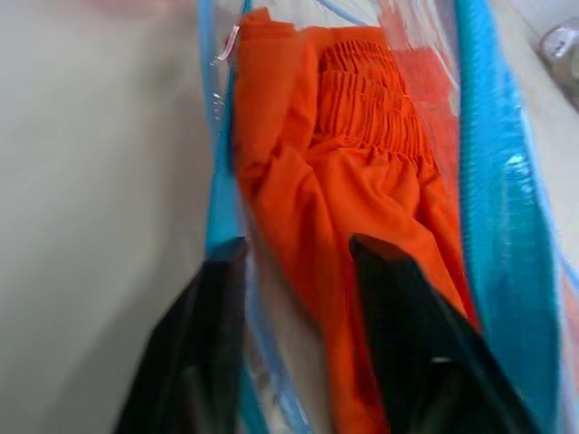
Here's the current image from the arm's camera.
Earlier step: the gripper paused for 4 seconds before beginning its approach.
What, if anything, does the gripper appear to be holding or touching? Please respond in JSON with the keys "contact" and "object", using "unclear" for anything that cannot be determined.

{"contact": "unclear", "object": "unclear"}

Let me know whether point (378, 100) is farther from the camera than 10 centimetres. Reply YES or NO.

YES

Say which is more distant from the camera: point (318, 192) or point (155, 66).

point (155, 66)

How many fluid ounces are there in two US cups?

16 fluid ounces

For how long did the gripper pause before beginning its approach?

The gripper paused for 4 seconds.

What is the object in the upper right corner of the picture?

A shiny, metallic-looking object, partly visible

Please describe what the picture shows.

The picture shows a bright orange, elasticated piece of fabric inside a clear bag with blue edging on a pale surface, with dark gripper fingers in the foreground.

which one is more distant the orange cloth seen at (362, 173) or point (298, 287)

orange cloth seen at (362, 173)

